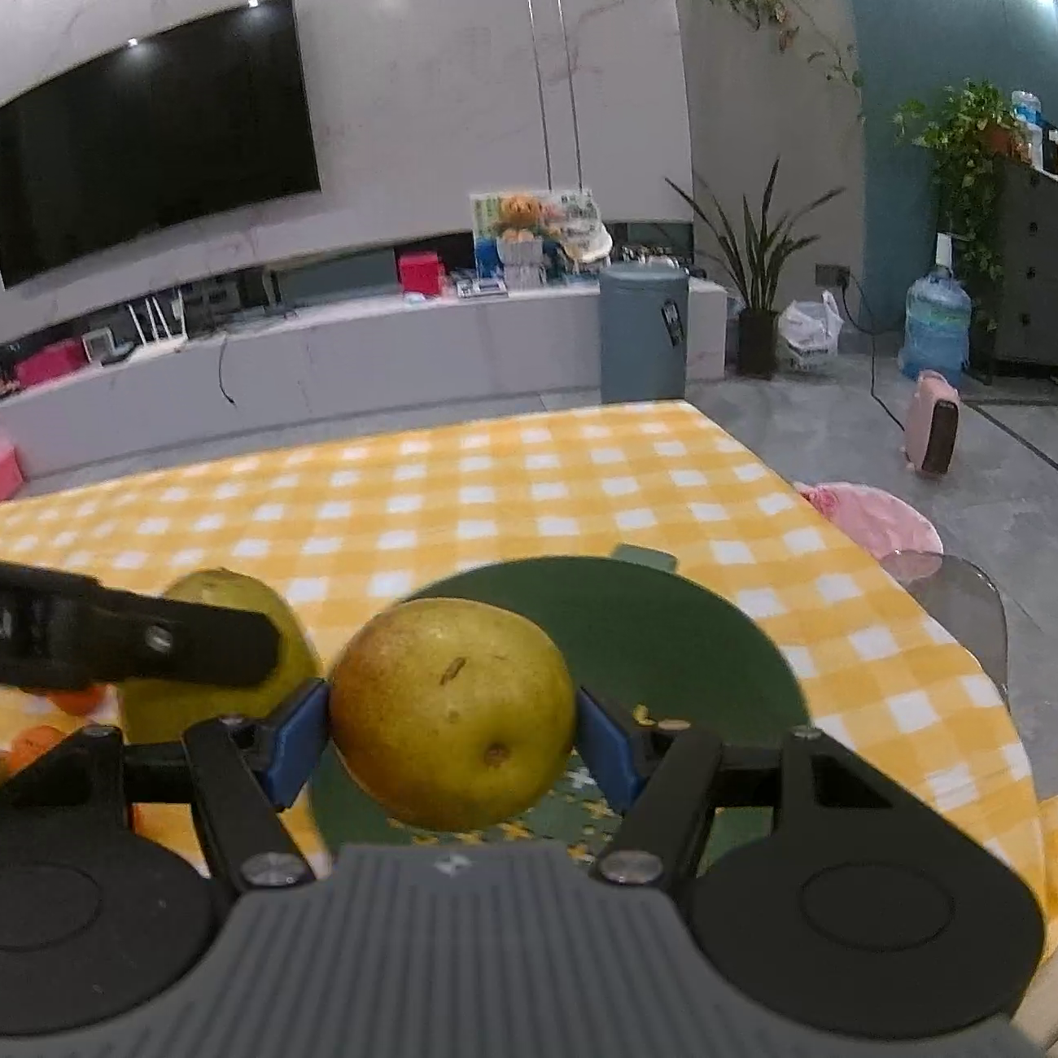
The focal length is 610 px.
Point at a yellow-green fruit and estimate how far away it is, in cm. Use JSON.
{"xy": [452, 714], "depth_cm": 11.2}
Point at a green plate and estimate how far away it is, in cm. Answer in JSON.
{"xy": [646, 637], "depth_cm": 28.9}
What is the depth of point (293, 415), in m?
1.834
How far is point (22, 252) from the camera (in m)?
1.556
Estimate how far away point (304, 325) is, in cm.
168.9
